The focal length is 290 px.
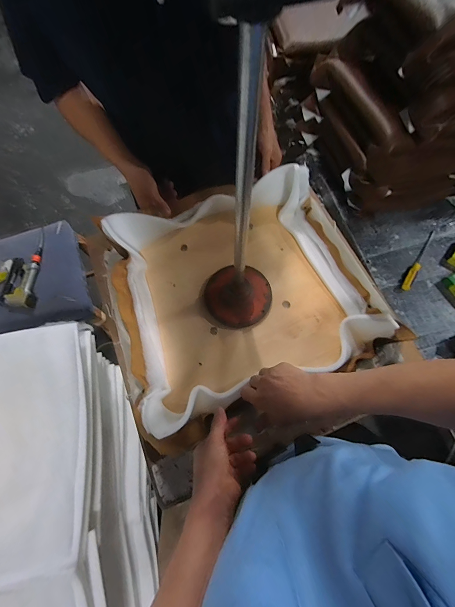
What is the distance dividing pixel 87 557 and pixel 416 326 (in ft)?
3.728

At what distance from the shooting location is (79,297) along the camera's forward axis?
44.20 inches

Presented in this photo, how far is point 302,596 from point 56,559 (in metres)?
0.748

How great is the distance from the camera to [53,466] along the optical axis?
0.746 metres

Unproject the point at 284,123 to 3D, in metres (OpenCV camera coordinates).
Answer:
(0.335, -1.057, 1.681)

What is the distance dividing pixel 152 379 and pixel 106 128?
0.544 meters

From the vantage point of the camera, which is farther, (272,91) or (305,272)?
(272,91)

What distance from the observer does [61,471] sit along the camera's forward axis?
0.743m

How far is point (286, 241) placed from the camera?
0.693 metres

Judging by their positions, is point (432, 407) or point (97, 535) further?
point (97, 535)

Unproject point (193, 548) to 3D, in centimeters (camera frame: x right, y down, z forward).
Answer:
(-4.1, 29.4, 34.4)

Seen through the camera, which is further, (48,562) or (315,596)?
(48,562)

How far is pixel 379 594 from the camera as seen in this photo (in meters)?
0.176

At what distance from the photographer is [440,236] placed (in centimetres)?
110.1

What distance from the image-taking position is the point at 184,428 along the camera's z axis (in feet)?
1.736

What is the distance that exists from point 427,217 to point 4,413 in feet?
5.129

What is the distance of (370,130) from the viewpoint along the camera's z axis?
2.838ft

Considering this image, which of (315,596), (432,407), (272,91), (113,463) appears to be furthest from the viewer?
(272,91)

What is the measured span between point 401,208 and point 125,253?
3.230 ft

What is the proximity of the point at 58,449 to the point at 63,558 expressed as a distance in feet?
0.774

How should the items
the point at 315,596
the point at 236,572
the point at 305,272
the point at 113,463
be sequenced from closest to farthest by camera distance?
the point at 315,596 → the point at 236,572 → the point at 305,272 → the point at 113,463

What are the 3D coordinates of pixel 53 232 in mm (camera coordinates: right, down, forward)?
(-718, -292, 1184)

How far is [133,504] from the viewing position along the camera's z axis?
1.082 meters
